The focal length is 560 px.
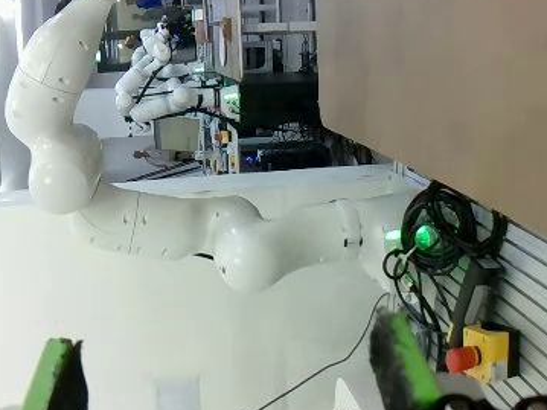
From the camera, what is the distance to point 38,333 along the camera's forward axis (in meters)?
1.049

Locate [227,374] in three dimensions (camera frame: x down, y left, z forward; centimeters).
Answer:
(35.9, 9.2, 113.3)

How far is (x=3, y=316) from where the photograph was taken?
1.039 meters

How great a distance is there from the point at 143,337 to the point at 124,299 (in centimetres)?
9.2

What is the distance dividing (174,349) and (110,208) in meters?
0.413

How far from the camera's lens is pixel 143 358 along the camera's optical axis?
43.23 inches

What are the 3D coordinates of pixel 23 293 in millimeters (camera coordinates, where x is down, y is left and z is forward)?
(184, 505, 1038)

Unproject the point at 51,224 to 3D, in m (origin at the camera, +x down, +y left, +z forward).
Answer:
(0.041, 0.435, 1.027)

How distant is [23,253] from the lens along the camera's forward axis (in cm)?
102.6

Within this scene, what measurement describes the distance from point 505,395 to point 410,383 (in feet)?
2.295

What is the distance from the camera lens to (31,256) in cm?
102.9

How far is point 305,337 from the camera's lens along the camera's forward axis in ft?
3.764

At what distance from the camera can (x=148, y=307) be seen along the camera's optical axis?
1.079m

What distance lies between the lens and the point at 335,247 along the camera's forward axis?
83.5 cm

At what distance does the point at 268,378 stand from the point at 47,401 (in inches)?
42.62

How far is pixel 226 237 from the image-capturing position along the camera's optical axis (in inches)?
33.01
